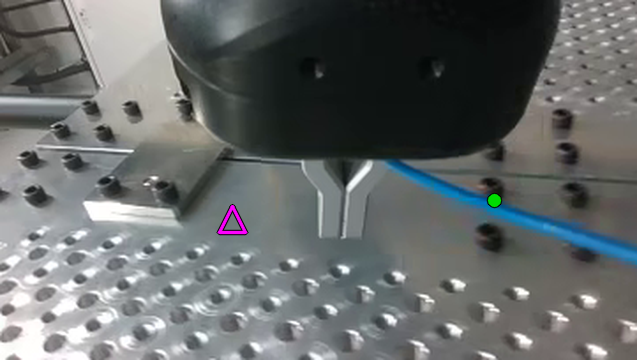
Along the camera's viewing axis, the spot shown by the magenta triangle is 23.0 cm out.
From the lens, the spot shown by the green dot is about 21.9 cm away.
